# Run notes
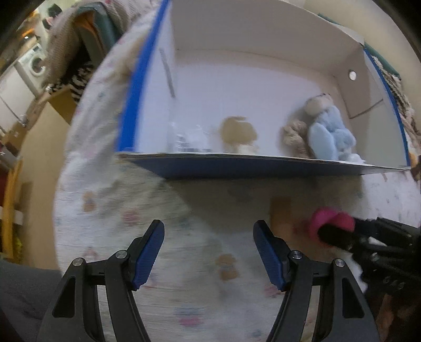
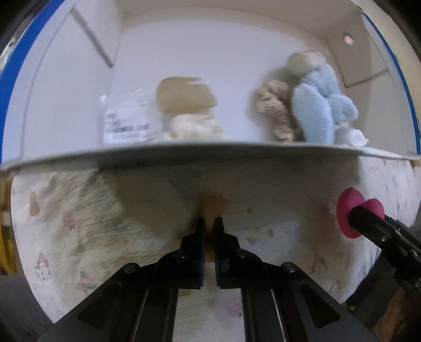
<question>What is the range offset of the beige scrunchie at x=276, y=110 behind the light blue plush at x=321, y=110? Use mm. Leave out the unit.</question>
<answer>31</answer>
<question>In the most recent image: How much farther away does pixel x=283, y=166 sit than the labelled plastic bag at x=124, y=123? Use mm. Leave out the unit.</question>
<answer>21</answer>
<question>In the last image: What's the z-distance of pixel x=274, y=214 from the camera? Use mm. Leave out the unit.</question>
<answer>120</answer>
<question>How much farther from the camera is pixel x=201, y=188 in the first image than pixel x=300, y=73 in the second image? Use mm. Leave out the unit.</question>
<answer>65</answer>
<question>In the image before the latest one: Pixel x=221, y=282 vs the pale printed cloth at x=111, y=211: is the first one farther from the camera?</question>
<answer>no</answer>
